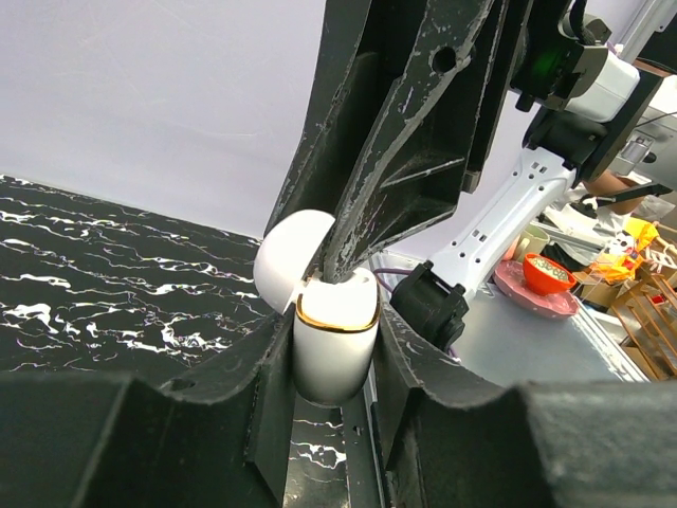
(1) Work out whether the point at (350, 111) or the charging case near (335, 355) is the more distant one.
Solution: The point at (350, 111).
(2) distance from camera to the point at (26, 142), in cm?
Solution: ~65.8 centimetres.
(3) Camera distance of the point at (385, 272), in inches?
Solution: ~28.0 inches.
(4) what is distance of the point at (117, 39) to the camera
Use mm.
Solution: ~594 millimetres.
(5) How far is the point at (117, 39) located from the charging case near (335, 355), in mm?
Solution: ~678 millimetres.
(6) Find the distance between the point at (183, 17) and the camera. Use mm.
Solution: ~587 millimetres.
